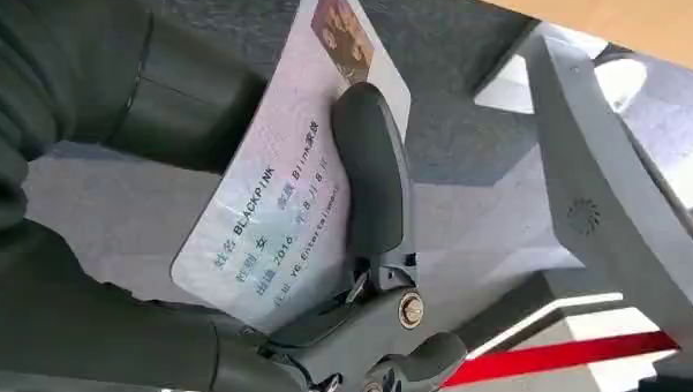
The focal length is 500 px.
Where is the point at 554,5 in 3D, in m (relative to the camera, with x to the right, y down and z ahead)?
(0.117, -0.107, 0.278)

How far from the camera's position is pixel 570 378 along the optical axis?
115.19 inches

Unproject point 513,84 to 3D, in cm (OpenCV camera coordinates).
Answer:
(49.2, -32.6, 145.2)

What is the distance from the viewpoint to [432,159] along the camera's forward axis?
5.749ft

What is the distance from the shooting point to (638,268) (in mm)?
1051

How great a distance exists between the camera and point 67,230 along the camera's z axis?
158.6 cm

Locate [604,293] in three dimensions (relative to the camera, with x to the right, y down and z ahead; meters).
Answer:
(1.736, 0.654, 3.219)

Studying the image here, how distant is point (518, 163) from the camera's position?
192.6 cm

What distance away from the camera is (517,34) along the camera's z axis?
1.331 m

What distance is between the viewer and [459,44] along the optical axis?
4.300ft

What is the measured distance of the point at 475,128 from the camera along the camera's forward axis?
5.432 feet

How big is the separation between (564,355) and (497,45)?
841 millimetres

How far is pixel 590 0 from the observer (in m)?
0.281
